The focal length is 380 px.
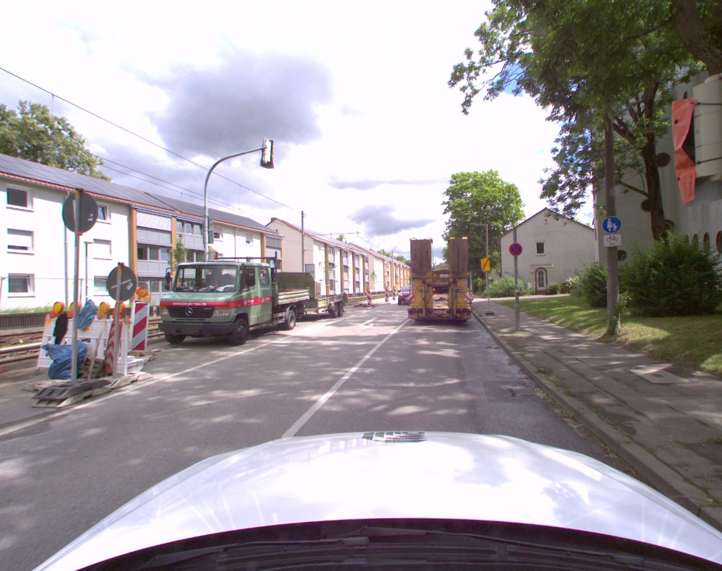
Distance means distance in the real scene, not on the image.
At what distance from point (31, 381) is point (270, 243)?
40326mm

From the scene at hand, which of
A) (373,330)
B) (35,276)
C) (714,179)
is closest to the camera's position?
(714,179)

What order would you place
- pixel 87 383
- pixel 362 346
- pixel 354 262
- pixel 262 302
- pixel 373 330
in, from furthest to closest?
pixel 354 262
pixel 373 330
pixel 262 302
pixel 362 346
pixel 87 383

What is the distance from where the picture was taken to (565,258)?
36.8m

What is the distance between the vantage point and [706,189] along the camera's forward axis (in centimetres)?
335

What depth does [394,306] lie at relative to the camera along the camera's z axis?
2889 centimetres

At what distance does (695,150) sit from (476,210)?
49652 millimetres

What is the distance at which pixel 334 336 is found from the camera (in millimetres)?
12134

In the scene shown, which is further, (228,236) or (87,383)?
(228,236)

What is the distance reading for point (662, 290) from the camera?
957 centimetres

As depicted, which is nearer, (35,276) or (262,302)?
(262,302)

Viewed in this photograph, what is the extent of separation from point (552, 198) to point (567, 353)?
58.3ft

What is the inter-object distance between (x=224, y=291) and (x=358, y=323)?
687cm

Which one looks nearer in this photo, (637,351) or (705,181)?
(705,181)

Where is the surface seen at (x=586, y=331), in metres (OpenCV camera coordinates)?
(6.24, 1.26, 10.05)

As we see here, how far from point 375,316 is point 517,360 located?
13.0m

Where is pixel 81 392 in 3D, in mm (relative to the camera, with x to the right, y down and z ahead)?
(-3956, 1510, 5764)

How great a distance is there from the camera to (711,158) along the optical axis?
122 inches

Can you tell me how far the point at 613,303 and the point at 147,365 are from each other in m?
14.9

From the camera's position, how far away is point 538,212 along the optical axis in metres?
37.6

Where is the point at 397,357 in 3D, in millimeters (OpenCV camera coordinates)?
(851, 1566, 8390)

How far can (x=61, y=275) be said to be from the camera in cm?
2645

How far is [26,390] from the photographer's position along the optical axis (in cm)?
634
